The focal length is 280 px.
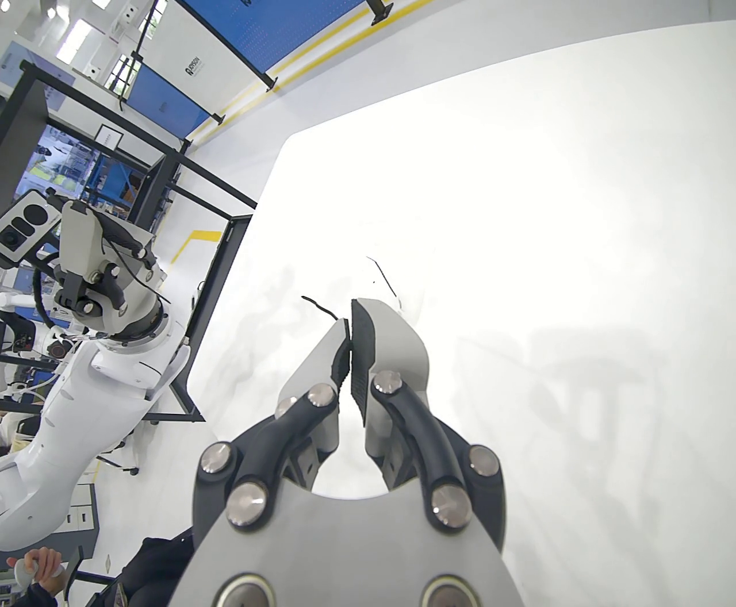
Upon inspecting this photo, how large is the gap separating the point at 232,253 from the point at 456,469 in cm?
113.2

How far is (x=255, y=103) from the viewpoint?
8.777ft

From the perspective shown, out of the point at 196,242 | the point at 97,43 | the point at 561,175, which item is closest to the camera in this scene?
the point at 561,175

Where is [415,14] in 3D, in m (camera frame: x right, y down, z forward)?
(0.311, -1.689, 1.535)

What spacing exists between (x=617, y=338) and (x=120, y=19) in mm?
5259

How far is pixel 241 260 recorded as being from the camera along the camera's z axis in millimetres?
570

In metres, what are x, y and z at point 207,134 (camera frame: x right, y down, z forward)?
(-1.946, -2.047, 3.372)

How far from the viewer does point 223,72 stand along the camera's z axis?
2.482 m

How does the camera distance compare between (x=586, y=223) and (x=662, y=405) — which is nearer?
(x=662, y=405)

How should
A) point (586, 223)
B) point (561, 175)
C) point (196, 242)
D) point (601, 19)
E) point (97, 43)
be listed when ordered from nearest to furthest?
1. point (586, 223)
2. point (561, 175)
3. point (601, 19)
4. point (196, 242)
5. point (97, 43)

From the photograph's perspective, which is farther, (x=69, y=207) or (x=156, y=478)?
(x=156, y=478)

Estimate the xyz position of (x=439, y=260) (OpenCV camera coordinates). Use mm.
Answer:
(78, -38, 287)

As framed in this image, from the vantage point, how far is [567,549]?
0.160 m

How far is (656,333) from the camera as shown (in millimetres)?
168

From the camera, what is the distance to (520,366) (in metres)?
0.212

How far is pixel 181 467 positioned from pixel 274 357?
1575 mm

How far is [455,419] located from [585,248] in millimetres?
171

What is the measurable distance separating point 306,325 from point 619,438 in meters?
0.327

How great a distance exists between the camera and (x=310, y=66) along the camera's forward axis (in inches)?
82.33

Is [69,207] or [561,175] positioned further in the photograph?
[561,175]

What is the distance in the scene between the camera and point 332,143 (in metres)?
0.497

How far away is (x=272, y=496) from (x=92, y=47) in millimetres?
5297

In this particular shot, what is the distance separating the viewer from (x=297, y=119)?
78.28 inches
